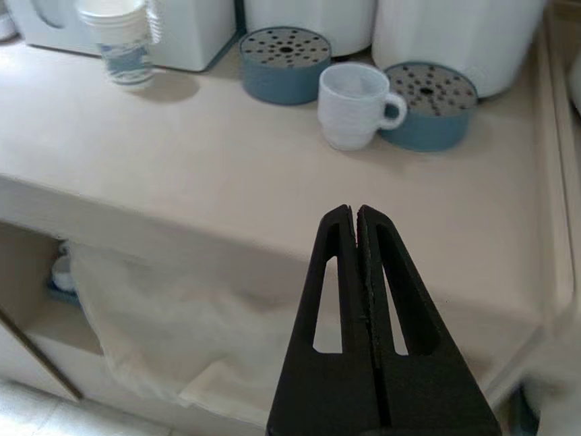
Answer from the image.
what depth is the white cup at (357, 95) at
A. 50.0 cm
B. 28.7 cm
A.
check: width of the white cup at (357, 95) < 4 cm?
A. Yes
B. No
B.
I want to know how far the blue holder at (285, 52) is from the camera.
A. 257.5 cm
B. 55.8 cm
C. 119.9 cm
B.
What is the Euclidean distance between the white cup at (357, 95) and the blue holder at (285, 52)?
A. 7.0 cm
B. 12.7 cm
B.
